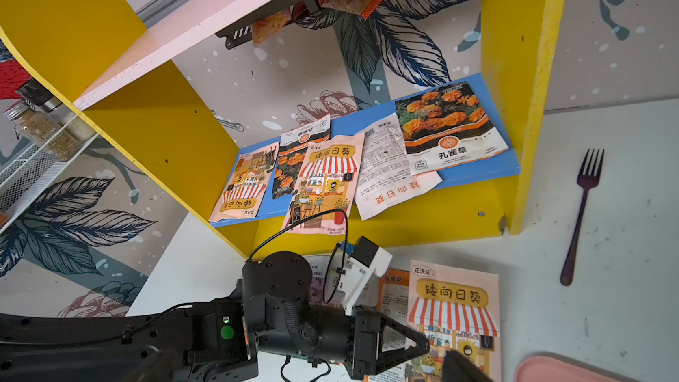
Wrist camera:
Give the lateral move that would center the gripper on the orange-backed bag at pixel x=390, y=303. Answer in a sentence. Taken left-right from the claw, the orange-backed bag at pixel x=390, y=303 is located 13.5 centimetres to the right.
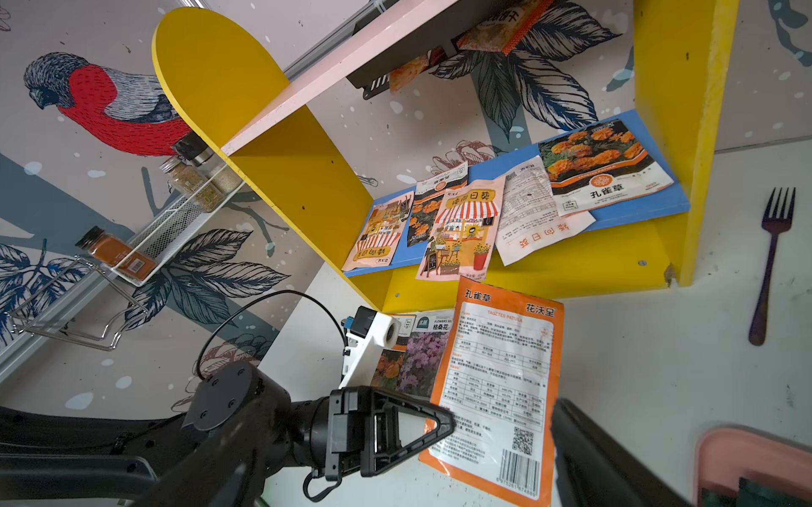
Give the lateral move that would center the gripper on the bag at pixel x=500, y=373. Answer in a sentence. Taken left-right from the claw, the bag at pixel x=500, y=373 is located 8.7 centimetres to the right.
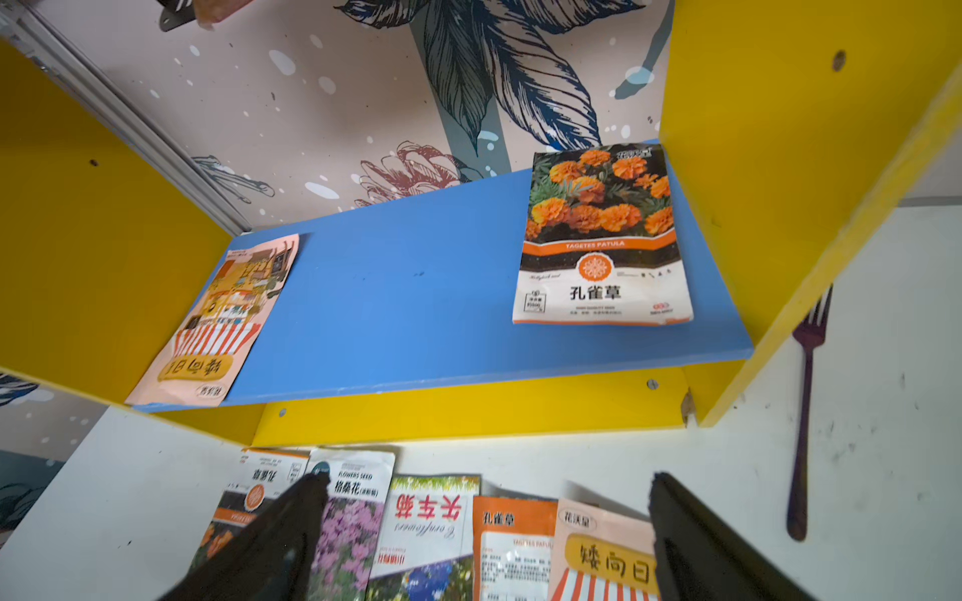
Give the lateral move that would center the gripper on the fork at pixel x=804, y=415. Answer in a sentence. Taken left-right from the claw, the fork at pixel x=804, y=415 is located 26.7 centimetres to the right.
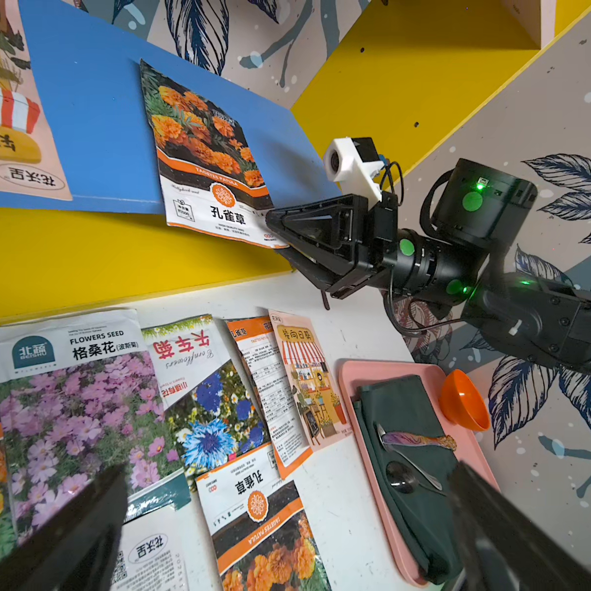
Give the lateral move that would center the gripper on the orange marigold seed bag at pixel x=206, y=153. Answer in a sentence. Taken left-right from the claw, the orange marigold seed bag at pixel x=206, y=153 is located 7.3 centimetres to the left.
